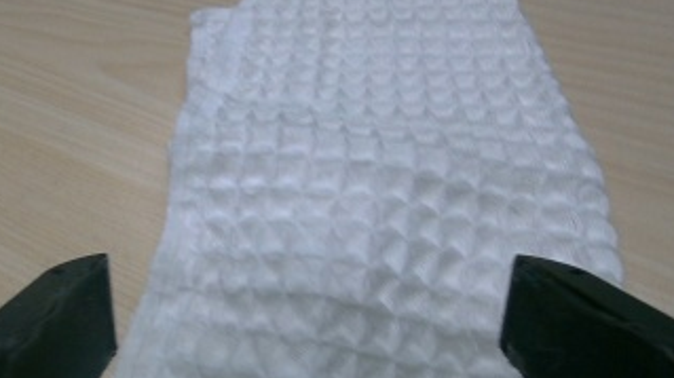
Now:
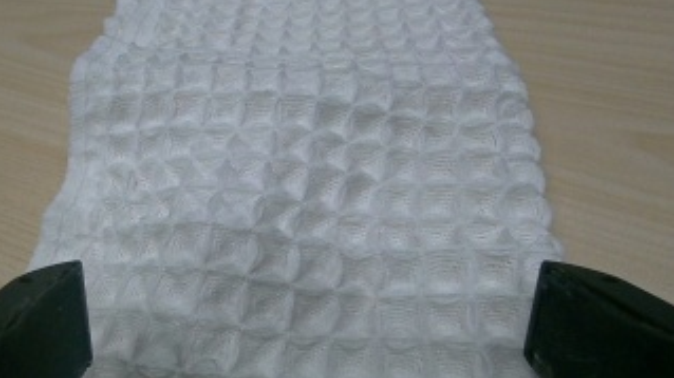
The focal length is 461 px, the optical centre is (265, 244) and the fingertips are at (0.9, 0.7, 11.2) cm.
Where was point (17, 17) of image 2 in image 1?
[91, 42]
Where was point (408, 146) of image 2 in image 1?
[494, 224]
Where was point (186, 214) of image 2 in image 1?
[297, 282]
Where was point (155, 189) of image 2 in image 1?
[258, 249]
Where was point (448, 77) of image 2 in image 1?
[532, 157]
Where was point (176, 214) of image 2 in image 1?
[286, 281]
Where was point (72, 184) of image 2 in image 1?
[171, 234]
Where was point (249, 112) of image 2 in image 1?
[348, 178]
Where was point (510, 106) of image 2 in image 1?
[588, 191]
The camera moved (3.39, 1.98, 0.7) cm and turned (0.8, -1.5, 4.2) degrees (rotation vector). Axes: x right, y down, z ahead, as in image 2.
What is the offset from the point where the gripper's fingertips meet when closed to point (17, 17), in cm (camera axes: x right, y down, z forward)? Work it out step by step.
Same point in image 1: (91, 42)
Lens distortion: small
With the camera's turn undone = (91, 42) rotated by (-0.8, 1.5, -4.2) degrees = (92, 64)
Disparity in x = 92 - 17 = 75 px
Pixels from centre = 92 - 265 = -173 px
Depth = (focal length × move right - pixels from centre × move ahead) / disparity = (461 × 3.39 - (-173) × 0.7) / 75 = (1562.79 - (-121.1)) / 75 = 1683.89 / 75 = 22.5 cm
Right of the camera ≈ -12.3 cm
Down from the camera ≈ -11.1 cm
From the fingertips = (right, down, depth) - fingertips = (-12.3, -11.1, 22.5) - (0.9, 0.7, 11.2) = (-13.2, -11.8, 11.3) cm
Between the fingers? no
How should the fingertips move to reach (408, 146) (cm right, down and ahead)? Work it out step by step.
Same point in image 1: (494, 224)
Lens distortion: small
With the camera's turn undone = (494, 224) rotated by (-0.8, 1.5, -4.2) degrees = (507, 213)
Disparity in x = 507 - 408 = 99 px
Pixels from centre = 507 - 265 = 242 px
Depth = (focal length × move right - pixels from centre × move ahead) / disparity = (461 × 3.39 - 242 × 0.7) / 99 = (1562.79 - 169.4) / 99 = 1393.39 / 99 = 14.1 cm
Right of the camera = (x - centre x) × depth / focal length = (408 - 265) × 14.1 / 461 = 4.4 cm
Down from the camera = (y - centre y) × depth / focal length = (146 - 244) × 14.1 / 461 = -3.0 cm
From the fingertips = (right, down, depth) - fingertips = (4.4, -3.0, 14.1) - (0.9, 0.7, 11.2) = (3.5, -3.7, 2.9) cm
Between the fingers? no
